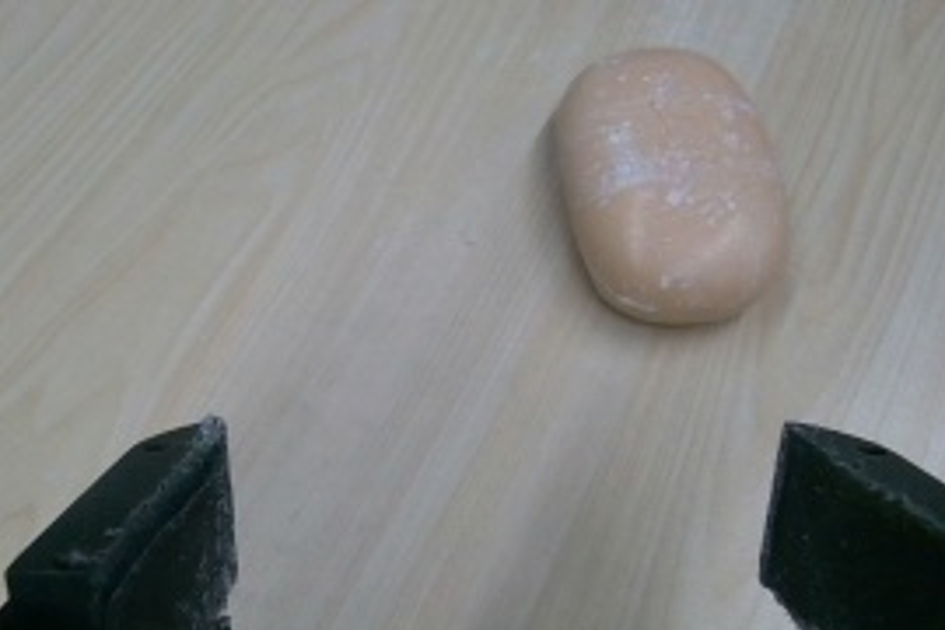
How wide does the hand have to open to take the soap seen at (666, 187)? Use centimetres.
5.7 centimeters
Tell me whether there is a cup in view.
No, there isn't.
What's the z-distance of the soap seen at (666, 187) from the camera? Use centimetres.
19.5 centimeters
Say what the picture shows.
A smooth, rounded, peach-coloured object resembling a bar of soap lies on a pale wood-grain surface, with two dark gripper fingers at the bottom of the view.
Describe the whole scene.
A pale wood-grain surface fills the view, with a rounded, peach-coloured object that looks like a bar of soap in the upper right, marked with whitish specks. Two dark gripper fingers with scuffed edges reach in from the lower left and lower right corners. The rest of the surface is empty.
